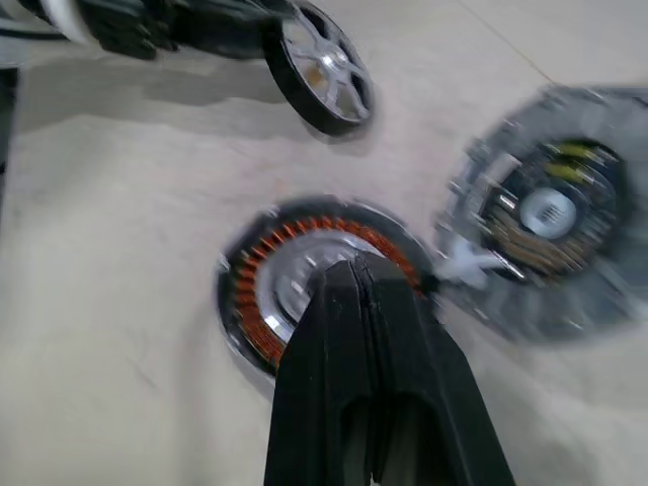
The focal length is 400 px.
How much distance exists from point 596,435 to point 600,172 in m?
0.10

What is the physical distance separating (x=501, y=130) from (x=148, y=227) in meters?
0.16

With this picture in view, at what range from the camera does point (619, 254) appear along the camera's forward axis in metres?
0.10

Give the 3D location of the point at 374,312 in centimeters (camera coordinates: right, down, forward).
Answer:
(1.0, 1.2, 7.0)

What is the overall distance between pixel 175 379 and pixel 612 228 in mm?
149

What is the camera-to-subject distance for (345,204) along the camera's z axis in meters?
0.17

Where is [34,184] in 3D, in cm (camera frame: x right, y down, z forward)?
(-14.7, -3.1, 20.6)

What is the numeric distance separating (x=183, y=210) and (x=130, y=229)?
0.03 meters

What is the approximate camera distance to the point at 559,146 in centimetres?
12.8

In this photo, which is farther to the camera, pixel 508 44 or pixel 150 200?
pixel 508 44

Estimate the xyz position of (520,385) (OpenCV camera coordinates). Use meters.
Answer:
(0.078, 0.054, 0.153)

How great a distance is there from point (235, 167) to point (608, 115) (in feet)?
0.55

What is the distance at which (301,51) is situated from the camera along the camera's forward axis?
0.22 m

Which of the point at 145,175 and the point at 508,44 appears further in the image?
the point at 508,44

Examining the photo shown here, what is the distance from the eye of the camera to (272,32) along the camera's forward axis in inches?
8.39

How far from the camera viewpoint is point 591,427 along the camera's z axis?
0.14 meters

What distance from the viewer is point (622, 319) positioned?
97 mm

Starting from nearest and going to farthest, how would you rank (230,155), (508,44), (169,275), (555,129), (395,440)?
(395,440)
(555,129)
(169,275)
(230,155)
(508,44)

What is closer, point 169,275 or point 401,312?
point 401,312

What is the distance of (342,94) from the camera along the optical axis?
0.24 metres

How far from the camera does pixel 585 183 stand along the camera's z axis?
12.0cm

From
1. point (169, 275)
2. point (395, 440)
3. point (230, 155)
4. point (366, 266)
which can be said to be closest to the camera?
point (395, 440)

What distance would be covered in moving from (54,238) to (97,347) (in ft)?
0.22
